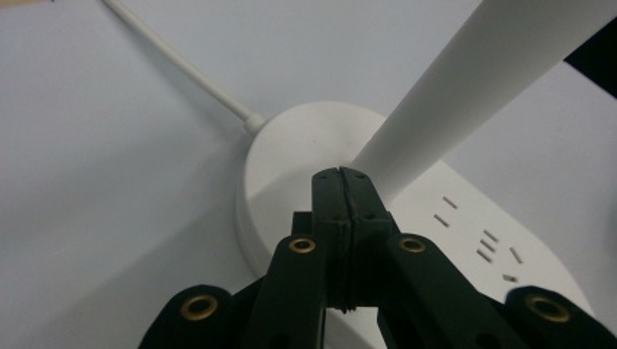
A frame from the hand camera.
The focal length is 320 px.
Prompt: What's the z-distance of the post located at (467, 95) from the camera? Round it. Spell it out.
Response: eight centimetres

Prompt: Tell me whether the surface at (591, 92) is closer to the camera than the surface at (515, 150). (Y/N)
Response: N

Prompt: dist the post located at (467, 95) to the surface at (515, 150)? Round it. Spell it out.
Response: twenty centimetres

